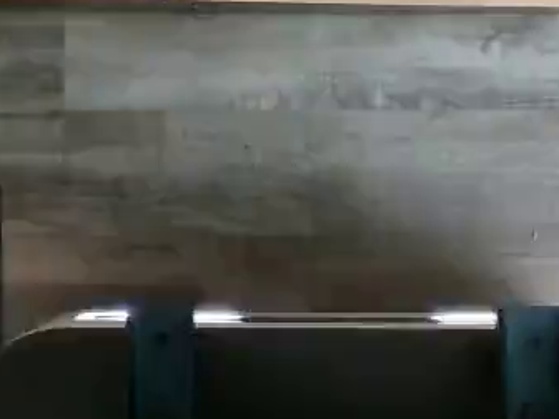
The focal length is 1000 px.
Distance between the surface at <187, 188> and the surface at <278, 115> please
(in centimeters) Just the number. 11.6
Depth reading at the surface at <248, 228> in centimeters? Just the number. 99.1
Judging from the image, how far is the surface at <469, 246> from the surface at <212, 340> in centimeters? Just the number. 41.6
